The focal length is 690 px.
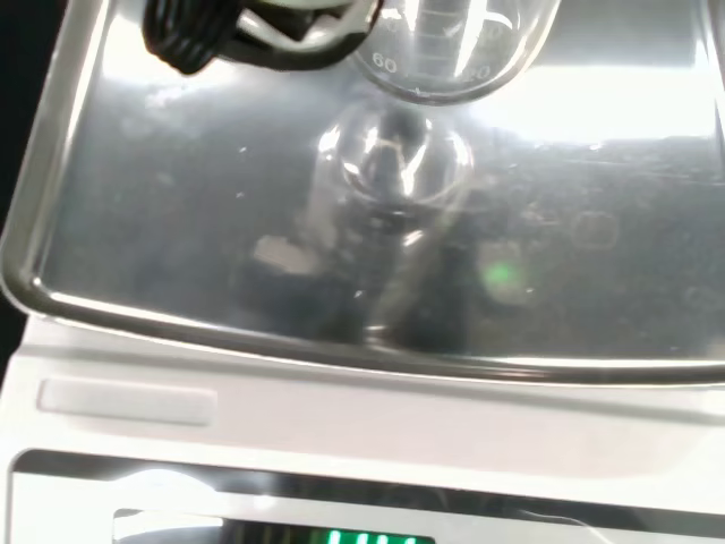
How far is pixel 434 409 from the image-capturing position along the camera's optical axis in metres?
0.17

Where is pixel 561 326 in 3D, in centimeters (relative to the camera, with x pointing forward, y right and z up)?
(16.9, 4.8, -1.3)

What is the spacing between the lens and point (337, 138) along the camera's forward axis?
0.19 m

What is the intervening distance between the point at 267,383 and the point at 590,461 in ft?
0.27

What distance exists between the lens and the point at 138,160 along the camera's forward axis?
0.585 feet

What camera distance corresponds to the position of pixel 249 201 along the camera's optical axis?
177mm

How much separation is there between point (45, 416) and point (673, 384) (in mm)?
149

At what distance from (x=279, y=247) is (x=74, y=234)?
49 millimetres

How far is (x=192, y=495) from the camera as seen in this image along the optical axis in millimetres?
165

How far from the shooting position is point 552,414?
17.5 cm

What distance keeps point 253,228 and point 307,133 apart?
31 mm

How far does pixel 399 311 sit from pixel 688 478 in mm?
83

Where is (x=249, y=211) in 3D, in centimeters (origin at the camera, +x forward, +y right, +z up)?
(17.6, -3.0, 1.6)

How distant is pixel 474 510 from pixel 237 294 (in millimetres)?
78

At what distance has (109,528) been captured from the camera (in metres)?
0.16

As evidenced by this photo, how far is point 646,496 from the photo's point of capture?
0.17 metres

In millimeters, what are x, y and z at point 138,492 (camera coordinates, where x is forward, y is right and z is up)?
(164, -53, -52)

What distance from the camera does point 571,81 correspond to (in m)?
0.19
